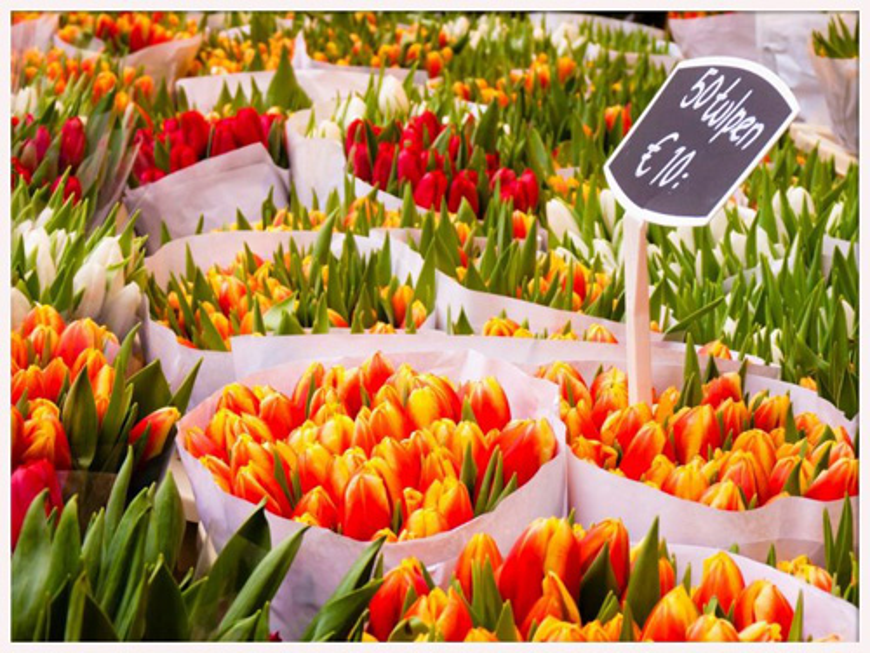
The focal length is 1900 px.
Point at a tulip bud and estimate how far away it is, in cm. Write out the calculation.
Pixel: (670, 617)
Edges: (649, 639), (688, 594)
Span in the image = sqrt((688 - 649)^2 + (639 - 594)^2) = 60 px
Real span: about 3.6 cm
Depth = focal length * real span / span in the image = 1900 * 3.6 / 60 = 114.0 cm
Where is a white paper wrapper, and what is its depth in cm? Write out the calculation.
Pixel: (345, 551)
Edges: (216, 544), (561, 436)
Span in the image = sqrt((561 - 216)^2 + (544 - 436)^2) = 362 px
Real span: about 24.3 cm
Depth = focal length * real span / span in the image = 1900 * 24.3 / 362 = 127.5 cm
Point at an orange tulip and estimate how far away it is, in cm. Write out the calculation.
Pixel: (540, 563)
Edges: (510, 601), (568, 523)
Span in the image = sqrt((568 - 510)^2 + (601 - 523)^2) = 97 px
Real span: about 6.2 cm
Depth = focal length * real span / span in the image = 1900 * 6.2 / 97 = 121.4 cm
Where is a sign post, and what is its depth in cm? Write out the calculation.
Pixel: (688, 169)
Edges: (632, 403), (736, 61)
Span in the image = sqrt((736 - 632)^2 + (403 - 61)^2) = 357 px
Real span: about 26.2 cm
Depth = focal length * real span / span in the image = 1900 * 26.2 / 357 = 139.4 cm
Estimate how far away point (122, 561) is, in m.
1.164
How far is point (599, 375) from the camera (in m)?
1.523
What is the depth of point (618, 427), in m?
1.415
